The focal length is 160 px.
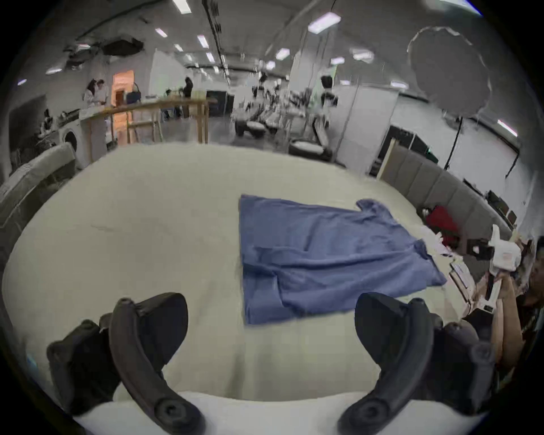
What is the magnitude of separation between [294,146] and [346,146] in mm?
1339

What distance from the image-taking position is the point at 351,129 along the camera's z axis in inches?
105.51

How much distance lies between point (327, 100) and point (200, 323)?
2.652 m

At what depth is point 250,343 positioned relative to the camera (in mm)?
169

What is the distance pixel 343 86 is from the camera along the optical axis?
2586mm

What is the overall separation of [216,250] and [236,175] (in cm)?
34.7

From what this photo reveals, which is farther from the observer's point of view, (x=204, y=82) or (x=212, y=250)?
(x=204, y=82)

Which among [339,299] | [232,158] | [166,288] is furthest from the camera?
[232,158]

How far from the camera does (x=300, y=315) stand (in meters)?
0.215

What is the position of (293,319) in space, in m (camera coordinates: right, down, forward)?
(0.032, 0.152, 0.208)

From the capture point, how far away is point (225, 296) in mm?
217

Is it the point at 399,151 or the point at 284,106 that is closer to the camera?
the point at 399,151

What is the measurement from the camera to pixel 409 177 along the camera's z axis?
861 millimetres

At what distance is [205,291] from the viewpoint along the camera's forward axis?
215 mm

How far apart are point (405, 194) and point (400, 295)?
0.997 m

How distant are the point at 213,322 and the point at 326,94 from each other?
2666 millimetres

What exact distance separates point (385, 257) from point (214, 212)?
454 mm

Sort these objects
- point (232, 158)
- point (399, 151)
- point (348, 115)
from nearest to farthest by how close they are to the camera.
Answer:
point (232, 158) < point (399, 151) < point (348, 115)

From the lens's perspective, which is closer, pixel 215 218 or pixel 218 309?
pixel 218 309

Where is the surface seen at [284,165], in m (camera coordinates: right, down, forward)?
(0.060, -0.261, 0.770)

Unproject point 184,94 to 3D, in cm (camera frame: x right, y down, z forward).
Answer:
(-306.7, -434.3, 397.7)

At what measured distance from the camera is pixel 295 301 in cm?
22.6

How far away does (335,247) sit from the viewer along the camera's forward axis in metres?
0.350
